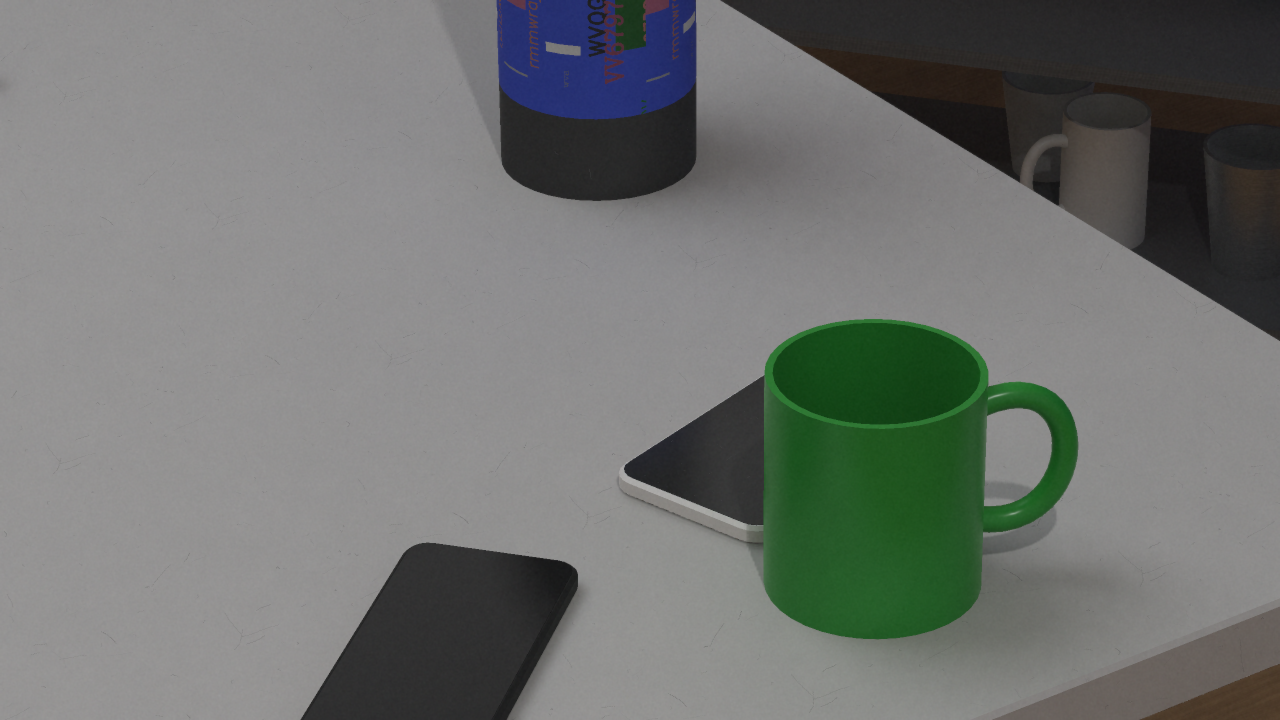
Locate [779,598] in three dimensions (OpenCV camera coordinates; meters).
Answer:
(0.052, 0.088, 1.549)

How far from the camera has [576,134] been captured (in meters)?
1.830

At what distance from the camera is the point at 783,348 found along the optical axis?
154.3cm

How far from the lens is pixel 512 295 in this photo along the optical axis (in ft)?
5.804

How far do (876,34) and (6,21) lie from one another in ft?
4.113

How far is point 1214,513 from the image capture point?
1.609 meters

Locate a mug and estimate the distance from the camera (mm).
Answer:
(888, 489), 1503 mm

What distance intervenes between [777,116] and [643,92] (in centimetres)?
11.1

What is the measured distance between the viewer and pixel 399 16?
2018 mm

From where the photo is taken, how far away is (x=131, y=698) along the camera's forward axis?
150.5 centimetres

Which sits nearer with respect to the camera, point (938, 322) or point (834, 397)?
point (834, 397)

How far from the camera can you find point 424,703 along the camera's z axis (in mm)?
1485

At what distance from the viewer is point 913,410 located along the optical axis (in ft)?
5.161

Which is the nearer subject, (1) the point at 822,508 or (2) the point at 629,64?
(1) the point at 822,508

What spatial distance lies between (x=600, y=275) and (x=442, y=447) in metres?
0.157

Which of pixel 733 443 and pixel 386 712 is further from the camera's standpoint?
pixel 733 443

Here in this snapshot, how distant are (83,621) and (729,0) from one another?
1.742m

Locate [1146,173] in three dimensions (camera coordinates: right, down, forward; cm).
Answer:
(39.7, -14.6, 327.6)
